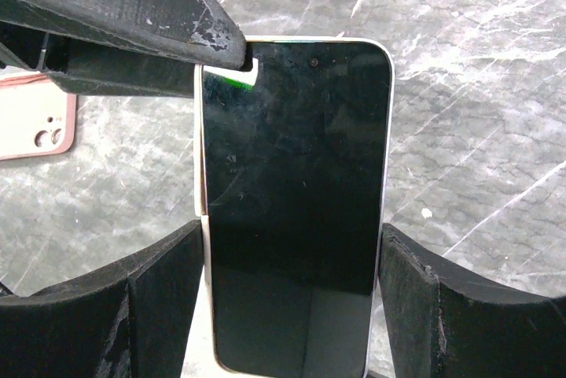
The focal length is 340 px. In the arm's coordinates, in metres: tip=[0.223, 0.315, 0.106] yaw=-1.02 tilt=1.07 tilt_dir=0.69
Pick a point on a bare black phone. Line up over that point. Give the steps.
Bare black phone: at (294, 114)
Going straight down, the gripper lands at: (293, 230)
Gap right in the image ≈ 0.011 m
Gap up in the image ≈ 0.037 m
Image right, in the arm's axes = (cos(yaw), sin(yaw)) = (cos(-1.02), sin(-1.02)) = (0.523, -0.852)
Image up, in the arm's axes = (-sin(yaw), cos(yaw)) = (0.852, 0.523)
Move = gap right * image right + gap up * image up = 0.011 * (0.523, -0.852) + 0.037 * (0.852, 0.523) = (0.037, 0.010) m
Target = tip + move = (0.223, 0.315) + (0.037, 0.010) = (0.260, 0.325) m
Length of the move = sqrt(0.037^2 + 0.010^2) = 0.038 m
Lined up already (within 0.02 m)? 0.038 >= 0.02, so no
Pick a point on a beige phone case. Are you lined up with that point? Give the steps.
Beige phone case: at (21, 110)
Going straight down, the gripper lands at: (293, 230)
Gap right in the image ≈ -0.286 m
Gap up in the image ≈ 0.118 m
Image right, in the arm's axes = (cos(yaw), sin(yaw)) = (cos(-1.02), sin(-1.02)) = (0.523, -0.852)
Image up, in the arm's axes = (-sin(yaw), cos(yaw)) = (0.852, 0.523)
Move = gap right * image right + gap up * image up = -0.286 * (0.523, -0.852) + 0.118 * (0.852, 0.523) = (-0.049, 0.305) m
Target = tip + move = (0.223, 0.315) + (-0.049, 0.305) = (0.174, 0.620) m
Length of the move = sqrt((-0.049)^2 + 0.305^2) = 0.309 m
Lined up (within 0.02 m)? 0.309 >= 0.02, so no
